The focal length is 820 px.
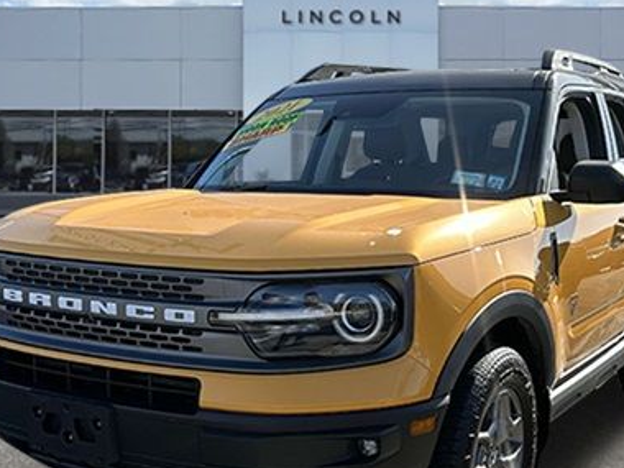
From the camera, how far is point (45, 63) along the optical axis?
81.8ft

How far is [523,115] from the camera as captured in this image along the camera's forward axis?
3.82m

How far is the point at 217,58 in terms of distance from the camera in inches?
967

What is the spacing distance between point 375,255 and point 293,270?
0.27 m

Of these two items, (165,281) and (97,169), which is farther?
(97,169)

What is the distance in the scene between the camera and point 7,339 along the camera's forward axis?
3.20 meters

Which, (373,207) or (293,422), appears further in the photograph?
(373,207)

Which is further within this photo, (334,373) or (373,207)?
(373,207)

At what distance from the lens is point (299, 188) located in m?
3.91

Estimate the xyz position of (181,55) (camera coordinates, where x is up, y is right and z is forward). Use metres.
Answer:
(5.37, -3.91, 24.67)

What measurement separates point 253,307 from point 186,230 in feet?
1.41

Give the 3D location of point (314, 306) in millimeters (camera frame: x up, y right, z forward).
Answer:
(-232, 8, 2641)

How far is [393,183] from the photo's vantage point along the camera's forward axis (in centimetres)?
382

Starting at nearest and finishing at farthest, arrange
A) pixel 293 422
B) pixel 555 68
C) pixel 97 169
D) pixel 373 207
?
pixel 293 422 → pixel 373 207 → pixel 555 68 → pixel 97 169

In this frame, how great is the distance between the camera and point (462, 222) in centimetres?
300

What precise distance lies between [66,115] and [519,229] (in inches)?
962

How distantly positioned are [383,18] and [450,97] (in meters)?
20.4

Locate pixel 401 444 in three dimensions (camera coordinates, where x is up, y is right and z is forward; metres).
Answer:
(-0.67, 0.29, 2.62)

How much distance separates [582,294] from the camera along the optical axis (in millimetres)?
3845

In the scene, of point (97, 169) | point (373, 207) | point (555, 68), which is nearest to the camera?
point (373, 207)

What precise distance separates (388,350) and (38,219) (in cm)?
158

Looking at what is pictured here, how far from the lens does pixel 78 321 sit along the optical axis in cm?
300

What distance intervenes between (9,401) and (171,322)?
0.80 m
